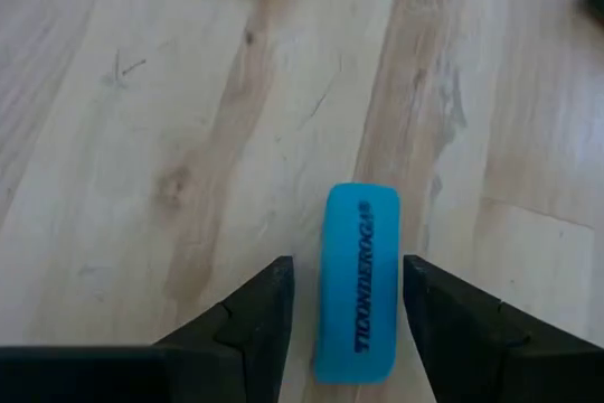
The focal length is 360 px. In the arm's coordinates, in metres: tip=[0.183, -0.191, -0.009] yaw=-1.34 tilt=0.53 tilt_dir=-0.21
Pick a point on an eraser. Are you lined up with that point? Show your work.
Eraser: pixel (361, 217)
Spot straight below the gripper: (345, 269)
Offset right in the picture ~ 0.003 m
Offset up in the picture ~ 0.015 m
Picture right, in the arm's axes = (cos(yaw), sin(yaw)) = (cos(-1.34), sin(-1.34)) = (0.229, -0.973)
Picture up, in the arm's axes = (-sin(yaw), cos(yaw)) = (0.973, 0.229)
Move = offset right * picture right + offset up * picture up = 0.003 * (0.229, -0.973) + 0.015 * (0.973, 0.229) = (0.015, 0.001) m
Goal = tip + move = (0.183, -0.191) + (0.015, 0.001) = (0.198, -0.190) m
Distance to move = sqrt(0.015**2 + 0.001**2) = 0.015 m
Lined up (within 0.02 m)? 0.015 < 0.02, so yes
